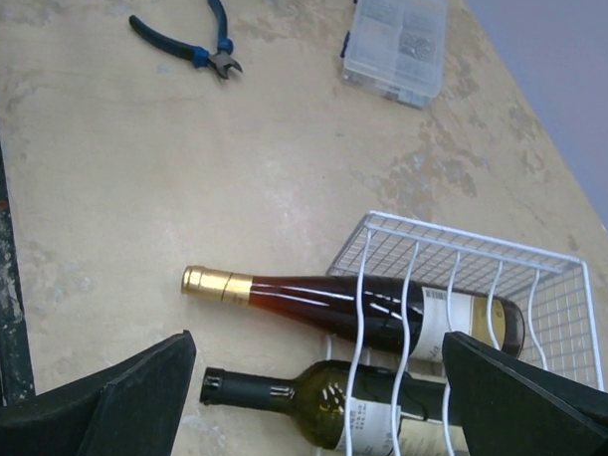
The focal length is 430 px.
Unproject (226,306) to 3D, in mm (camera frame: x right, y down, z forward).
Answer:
(-77, 79, 437)

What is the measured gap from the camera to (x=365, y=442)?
34.1 centimetres

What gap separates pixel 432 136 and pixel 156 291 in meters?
0.404

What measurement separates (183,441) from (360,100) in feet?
1.497

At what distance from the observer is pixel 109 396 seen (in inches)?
3.44

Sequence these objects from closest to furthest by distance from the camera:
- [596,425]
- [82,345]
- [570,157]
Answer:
[596,425]
[82,345]
[570,157]

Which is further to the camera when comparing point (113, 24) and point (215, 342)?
point (113, 24)

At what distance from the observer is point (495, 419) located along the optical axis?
0.101 m

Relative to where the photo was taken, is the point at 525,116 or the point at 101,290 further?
the point at 525,116

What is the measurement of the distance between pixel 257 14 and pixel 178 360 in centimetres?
59.5

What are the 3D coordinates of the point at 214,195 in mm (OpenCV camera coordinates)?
(-99, -36, 486)

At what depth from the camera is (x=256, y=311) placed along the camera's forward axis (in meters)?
0.441

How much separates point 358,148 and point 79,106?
13.02 inches

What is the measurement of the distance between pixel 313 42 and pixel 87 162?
0.345 meters

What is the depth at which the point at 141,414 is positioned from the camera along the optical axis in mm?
102

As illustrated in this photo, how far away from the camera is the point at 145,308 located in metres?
0.422

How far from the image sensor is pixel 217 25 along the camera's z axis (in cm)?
59.2

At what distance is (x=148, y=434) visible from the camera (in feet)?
0.351

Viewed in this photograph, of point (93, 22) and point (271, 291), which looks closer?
point (271, 291)

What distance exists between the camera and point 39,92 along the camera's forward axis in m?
0.497

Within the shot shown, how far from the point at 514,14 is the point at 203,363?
0.678m

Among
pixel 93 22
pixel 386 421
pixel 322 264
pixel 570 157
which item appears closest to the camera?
pixel 386 421

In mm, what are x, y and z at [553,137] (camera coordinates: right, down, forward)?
(381, -137, 638)
